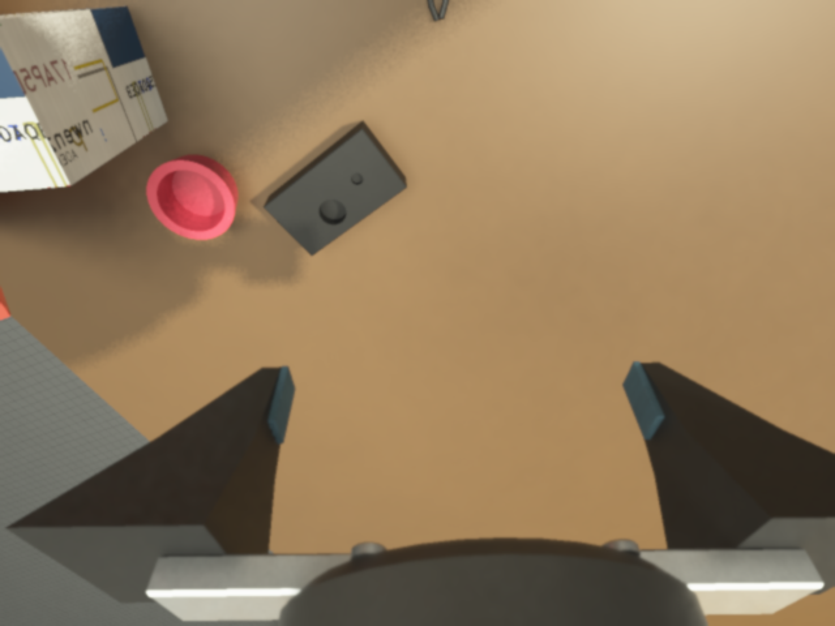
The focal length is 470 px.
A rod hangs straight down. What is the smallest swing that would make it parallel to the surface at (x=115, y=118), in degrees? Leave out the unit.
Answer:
0
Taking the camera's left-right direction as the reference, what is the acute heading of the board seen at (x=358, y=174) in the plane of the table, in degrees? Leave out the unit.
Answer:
35
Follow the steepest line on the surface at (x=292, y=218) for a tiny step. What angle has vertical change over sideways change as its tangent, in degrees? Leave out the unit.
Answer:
0
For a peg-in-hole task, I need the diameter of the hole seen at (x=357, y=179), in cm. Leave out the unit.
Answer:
0.6
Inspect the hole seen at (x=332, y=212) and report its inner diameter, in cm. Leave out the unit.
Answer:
1.4
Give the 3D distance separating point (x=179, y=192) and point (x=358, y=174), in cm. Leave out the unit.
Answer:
9.4
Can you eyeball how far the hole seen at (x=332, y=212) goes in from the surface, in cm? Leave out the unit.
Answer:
0.7
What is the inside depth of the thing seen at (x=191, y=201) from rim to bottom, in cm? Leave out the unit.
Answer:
1.5
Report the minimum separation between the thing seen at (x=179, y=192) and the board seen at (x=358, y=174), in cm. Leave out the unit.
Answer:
1.4
